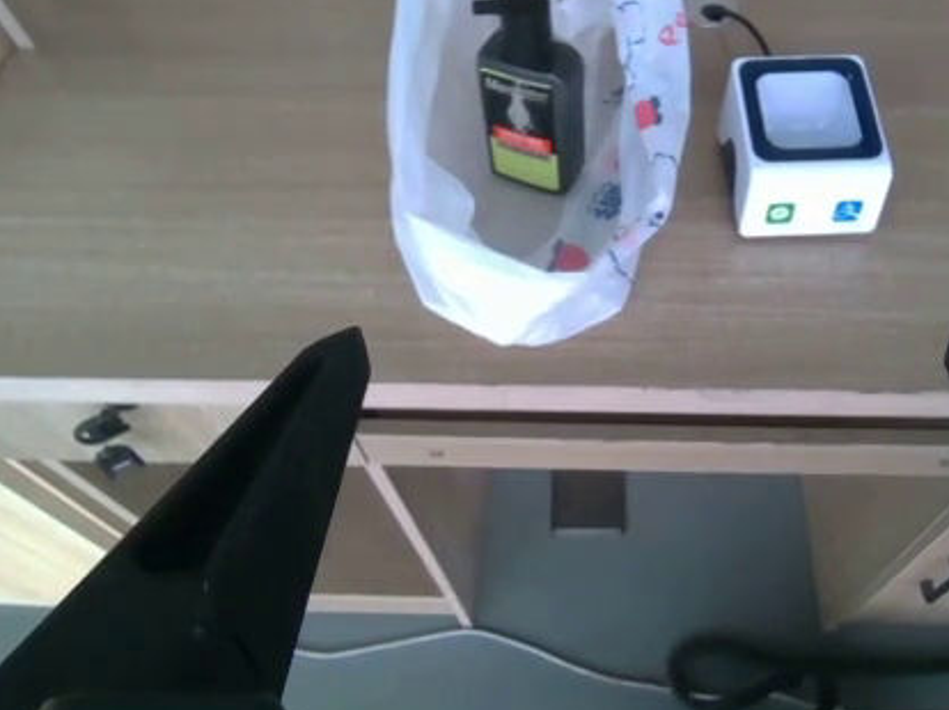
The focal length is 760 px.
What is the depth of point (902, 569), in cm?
77.8
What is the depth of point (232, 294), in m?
0.49
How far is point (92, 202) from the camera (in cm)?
53.1
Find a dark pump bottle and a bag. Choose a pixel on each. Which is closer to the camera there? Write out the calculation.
Dark pump bottle: pixel (530, 67), depth ≈ 45.2 cm
Bag: pixel (521, 285), depth ≈ 38.5 cm
Compare the depths: 38.5 < 45.2
Closer to the camera: bag
